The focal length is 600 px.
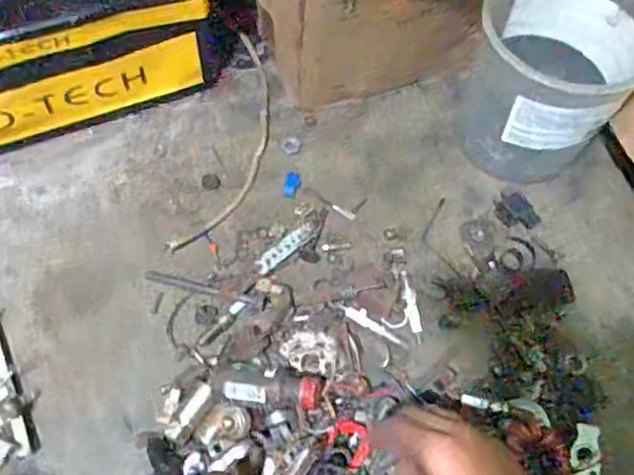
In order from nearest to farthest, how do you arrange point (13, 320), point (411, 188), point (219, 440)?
point (219, 440) → point (13, 320) → point (411, 188)

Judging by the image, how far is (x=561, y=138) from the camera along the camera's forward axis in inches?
23.48

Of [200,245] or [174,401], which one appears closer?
[174,401]

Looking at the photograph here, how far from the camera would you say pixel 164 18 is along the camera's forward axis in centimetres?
65.4

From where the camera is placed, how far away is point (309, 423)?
1.734ft

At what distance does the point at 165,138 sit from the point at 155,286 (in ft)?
0.628

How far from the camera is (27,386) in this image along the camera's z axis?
0.548 metres

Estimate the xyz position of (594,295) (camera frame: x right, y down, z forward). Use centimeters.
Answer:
(27.6, 5.8, 61.5)

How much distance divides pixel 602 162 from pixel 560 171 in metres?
0.045

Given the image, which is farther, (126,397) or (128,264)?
(128,264)

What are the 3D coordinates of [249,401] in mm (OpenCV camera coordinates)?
(-58, 140, 510)

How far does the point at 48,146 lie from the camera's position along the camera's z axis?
69.1 cm

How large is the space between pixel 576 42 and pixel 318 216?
33.8 cm

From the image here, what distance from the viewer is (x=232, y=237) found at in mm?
643

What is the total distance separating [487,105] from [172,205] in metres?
0.387

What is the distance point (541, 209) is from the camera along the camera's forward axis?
66.6cm

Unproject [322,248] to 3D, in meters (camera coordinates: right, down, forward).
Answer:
(0.005, 0.012, 0.639)

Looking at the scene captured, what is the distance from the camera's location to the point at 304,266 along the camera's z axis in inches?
24.62

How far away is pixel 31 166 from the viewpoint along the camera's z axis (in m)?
0.676

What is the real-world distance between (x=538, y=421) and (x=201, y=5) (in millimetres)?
534

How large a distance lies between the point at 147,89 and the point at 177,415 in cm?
37.3

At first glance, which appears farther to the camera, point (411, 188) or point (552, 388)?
point (411, 188)

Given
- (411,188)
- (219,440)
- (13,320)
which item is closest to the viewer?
(219,440)
